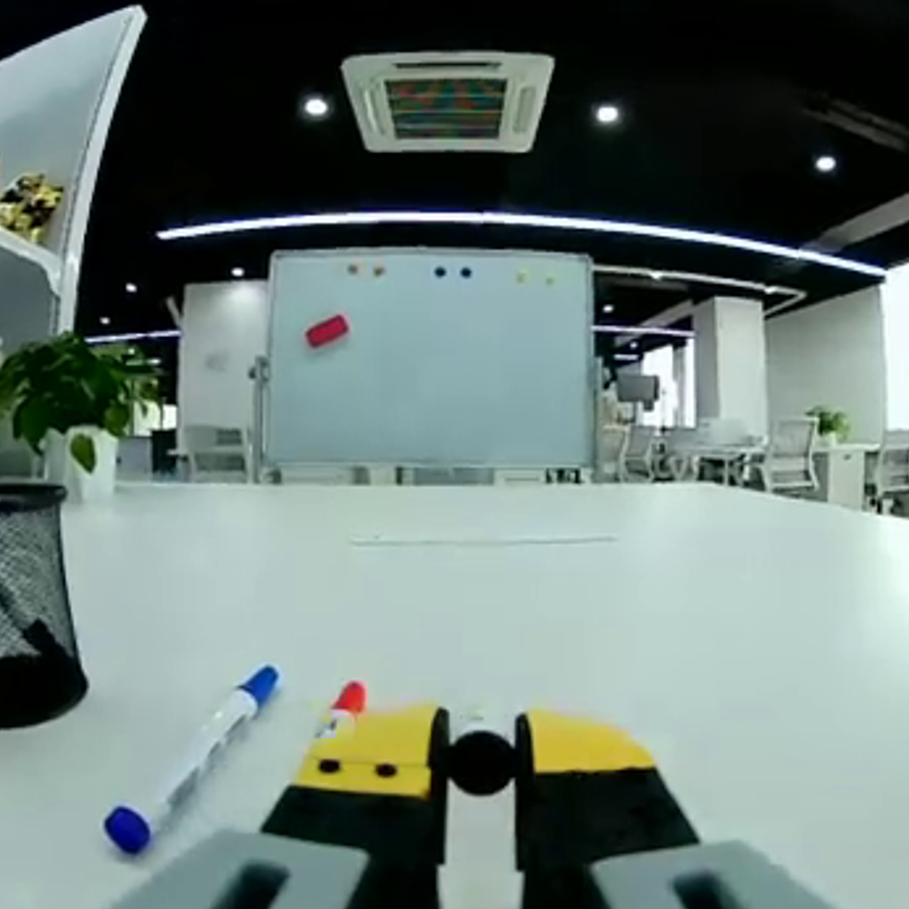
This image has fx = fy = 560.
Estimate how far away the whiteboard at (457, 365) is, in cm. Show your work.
True size: about 93.1 cm
Edge pixels: (253, 365), (597, 365)
Size in the image = 597 - 253 = 344 px
Depth = focal length * true size / size in the image = 560 * 93.1 / 344 = 151.6 cm
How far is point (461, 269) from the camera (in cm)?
142.7
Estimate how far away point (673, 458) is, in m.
5.157
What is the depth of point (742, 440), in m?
4.557
